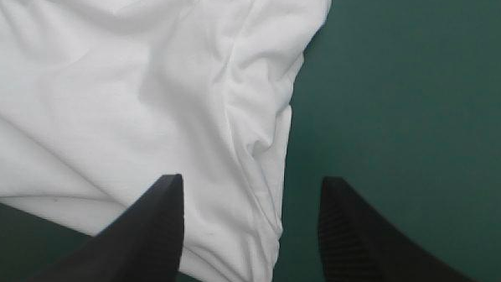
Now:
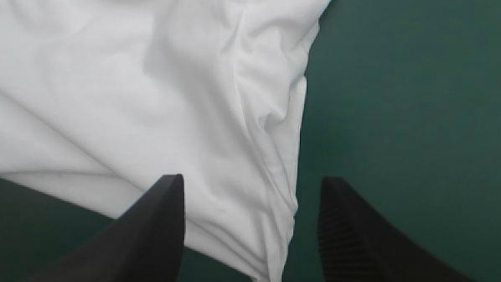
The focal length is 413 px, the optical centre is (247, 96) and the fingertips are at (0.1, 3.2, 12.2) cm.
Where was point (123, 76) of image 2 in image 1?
[120, 103]
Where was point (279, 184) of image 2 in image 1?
[265, 208]
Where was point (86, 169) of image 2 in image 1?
[83, 194]
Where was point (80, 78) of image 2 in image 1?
[79, 105]
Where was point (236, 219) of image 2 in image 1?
[224, 242]
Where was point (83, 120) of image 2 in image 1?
[81, 146]
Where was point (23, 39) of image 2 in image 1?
[25, 66]
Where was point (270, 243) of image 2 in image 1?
[256, 265]
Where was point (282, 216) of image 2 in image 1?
[268, 239]
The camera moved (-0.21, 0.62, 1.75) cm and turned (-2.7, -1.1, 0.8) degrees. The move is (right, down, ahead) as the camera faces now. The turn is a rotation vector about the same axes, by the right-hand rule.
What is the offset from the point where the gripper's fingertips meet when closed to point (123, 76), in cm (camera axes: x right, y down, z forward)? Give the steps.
Match in image 1: (120, 103)
Lens distortion: small
With the camera's turn undone = (120, 103) rotated by (2.7, 1.1, -0.8) degrees = (129, 85)
Disparity in y = 85 − 76 = 9 px, too small to triangulate
Estimated depth ≈ 30.2 cm
Right of the camera = (x − centre x) × depth / focal length = (123 − 247) × 30.2 / 413 = -9.1 cm
Down from the camera = (y − centre y) × depth / focal length = (76 − 96) × 30.2 / 413 = -1.5 cm
Offset = (right, down, depth) − fingertips = (-9.1, -1.5, 30.2) − (0.1, 3.2, 12.2) = (-9.2, -4.7, 18.0) cm
Between the fingers? no
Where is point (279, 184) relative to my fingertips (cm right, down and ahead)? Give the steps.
Match in image 1: (265, 208)
Lens distortion: small
With the camera's turn undone = (265, 208) rotated by (2.7, 1.1, -0.8) degrees = (274, 187)
Disparity in x = 274 − 279 = -5 px, too small to triangulate
Estimated depth ≈ 28.5 cm
Right of the camera = (x − centre x) × depth / focal length = (279 − 247) × 28.5 / 413 = 2.2 cm
Down from the camera = (y − centre y) × depth / focal length = (184 − 96) × 28.5 / 413 = 6.1 cm
Offset = (right, down, depth) − fingertips = (2.2, 6.1, 28.5) − (0.1, 3.2, 12.2) = (2.1, 2.9, 16.3) cm
Between the fingers? no
